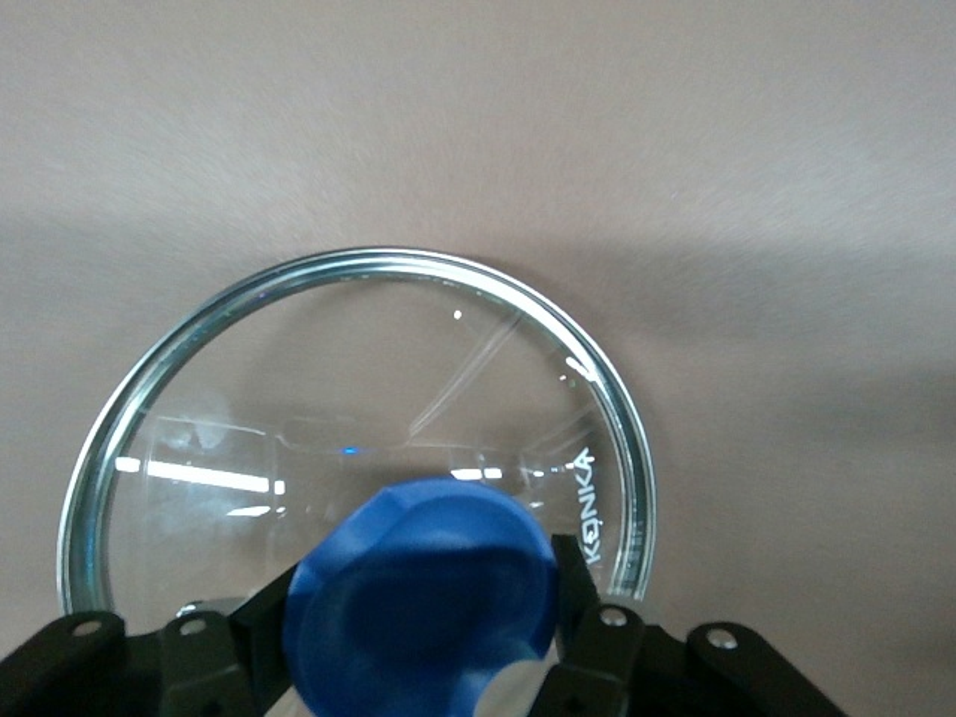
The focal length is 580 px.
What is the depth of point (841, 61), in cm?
18.4
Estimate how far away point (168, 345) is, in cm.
17.5
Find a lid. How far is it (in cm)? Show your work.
Pixel: (347, 374)
Endpoints: (82, 452), (635, 412)
Size in the image = √((635 − 82)² + (452 − 412)²) = 554 px
Actual size ≈ 17.4 cm
Distance = focal length × actual size ÷ size in the image = 580 × 17.4 ÷ 554 = 18.2 cm
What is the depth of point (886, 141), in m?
0.188
